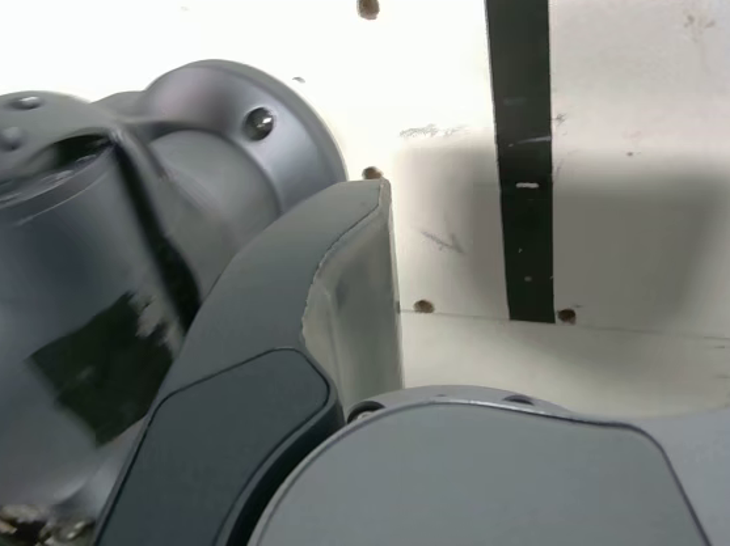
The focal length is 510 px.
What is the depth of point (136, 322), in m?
0.15
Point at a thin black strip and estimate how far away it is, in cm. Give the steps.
Location: (522, 140)
Opposite edges: (496, 134), (551, 133)
Span in the image = sqrt((551 - 496)**2 + (134 - 133)**2) = 55 px
Physical span ~ 1.9 cm
Depth = focal length * physical span / span in the image = 510 * 1.9 / 55 = 17.6 cm
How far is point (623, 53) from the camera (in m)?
0.16
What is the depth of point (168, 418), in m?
0.07
